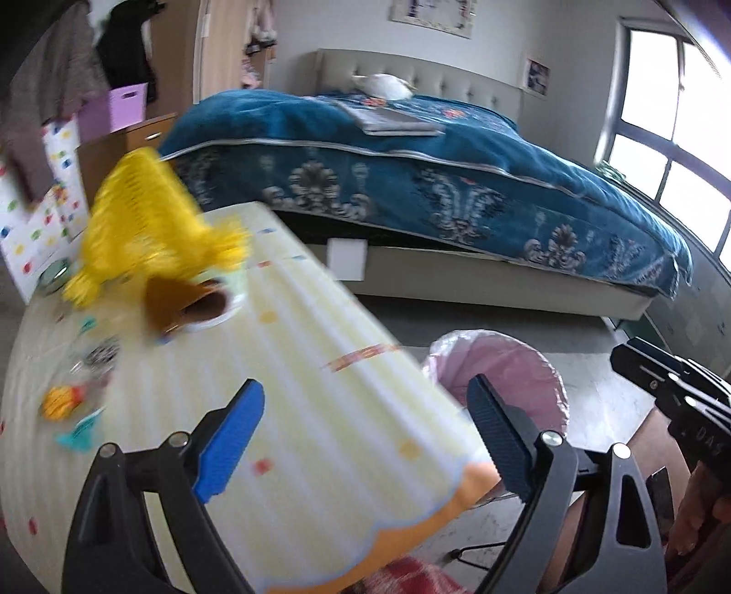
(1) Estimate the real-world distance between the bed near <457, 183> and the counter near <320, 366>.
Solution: 45.7 centimetres
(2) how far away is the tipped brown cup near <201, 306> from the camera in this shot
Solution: 19.6 centimetres
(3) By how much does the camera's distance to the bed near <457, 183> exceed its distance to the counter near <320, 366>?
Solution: 28.7 centimetres
